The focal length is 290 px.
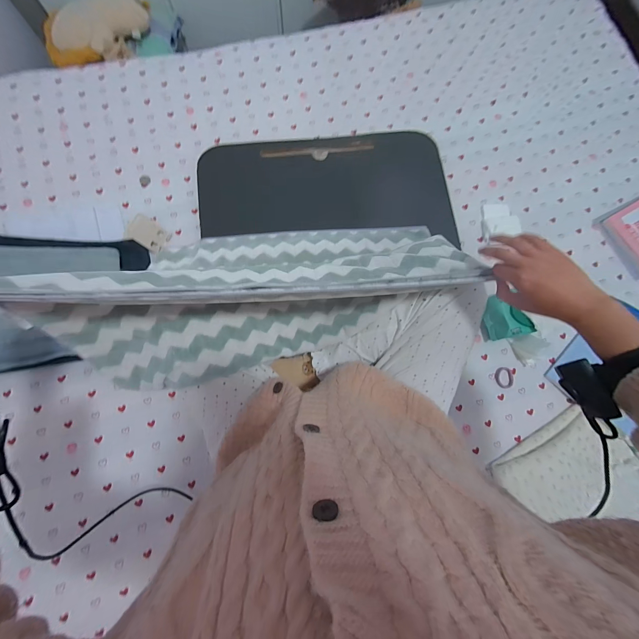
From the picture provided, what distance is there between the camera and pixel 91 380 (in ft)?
1.917

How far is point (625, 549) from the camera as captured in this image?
21.1cm

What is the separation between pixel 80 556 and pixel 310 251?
2.312ft

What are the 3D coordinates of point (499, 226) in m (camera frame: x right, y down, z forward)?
(0.436, -0.224, 0.700)

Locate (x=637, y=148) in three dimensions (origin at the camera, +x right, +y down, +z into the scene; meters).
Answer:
(0.831, -0.447, 0.757)

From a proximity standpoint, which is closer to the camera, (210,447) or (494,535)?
(494,535)

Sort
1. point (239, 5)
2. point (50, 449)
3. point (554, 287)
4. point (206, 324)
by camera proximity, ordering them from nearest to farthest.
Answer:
1. point (554, 287)
2. point (206, 324)
3. point (50, 449)
4. point (239, 5)

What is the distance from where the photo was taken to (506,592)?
166 millimetres

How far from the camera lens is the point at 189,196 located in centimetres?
69.8

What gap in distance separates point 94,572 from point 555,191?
128.0 cm

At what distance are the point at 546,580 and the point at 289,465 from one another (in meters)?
0.209

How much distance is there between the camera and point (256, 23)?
1223 mm

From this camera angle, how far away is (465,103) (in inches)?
30.86

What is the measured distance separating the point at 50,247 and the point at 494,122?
1.092 m

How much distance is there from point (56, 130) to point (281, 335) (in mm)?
759

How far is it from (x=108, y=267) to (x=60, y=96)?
1.679 ft

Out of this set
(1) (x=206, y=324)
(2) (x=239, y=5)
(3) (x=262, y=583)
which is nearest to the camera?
(3) (x=262, y=583)

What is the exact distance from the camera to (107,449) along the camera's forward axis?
0.564m

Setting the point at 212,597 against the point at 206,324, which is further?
the point at 206,324

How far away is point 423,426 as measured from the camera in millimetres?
433

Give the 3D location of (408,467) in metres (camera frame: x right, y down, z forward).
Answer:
(0.081, 0.135, 0.264)

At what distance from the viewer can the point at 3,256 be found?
0.532 meters

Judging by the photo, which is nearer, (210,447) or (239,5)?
(210,447)
